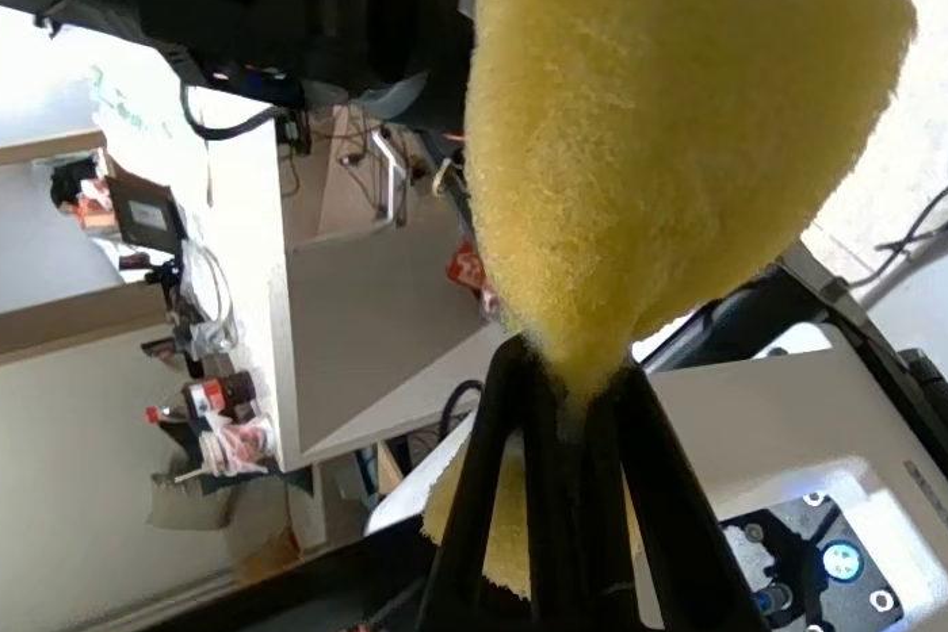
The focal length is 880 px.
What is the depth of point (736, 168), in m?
0.106
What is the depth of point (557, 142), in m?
0.102
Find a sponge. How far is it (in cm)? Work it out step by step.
Pixel: (691, 38)
Edges: (469, 156), (857, 156)
Size in the image = 857 - 469 = 388 px
Physical size ≈ 4.9 cm
Depth = focal length * physical size / size in the image = 880 * 4.9 / 388 = 11.1 cm
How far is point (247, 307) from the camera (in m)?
1.610
